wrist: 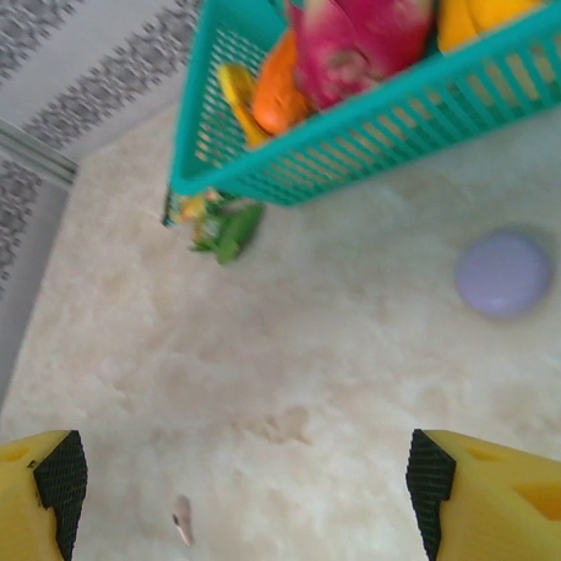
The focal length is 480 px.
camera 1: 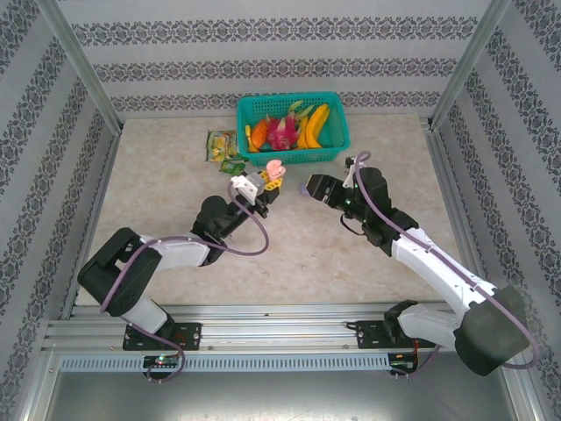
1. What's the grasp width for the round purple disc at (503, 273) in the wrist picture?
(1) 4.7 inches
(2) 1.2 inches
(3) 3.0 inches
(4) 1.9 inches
4
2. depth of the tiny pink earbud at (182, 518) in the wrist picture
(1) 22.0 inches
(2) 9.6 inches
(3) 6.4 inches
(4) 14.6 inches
4
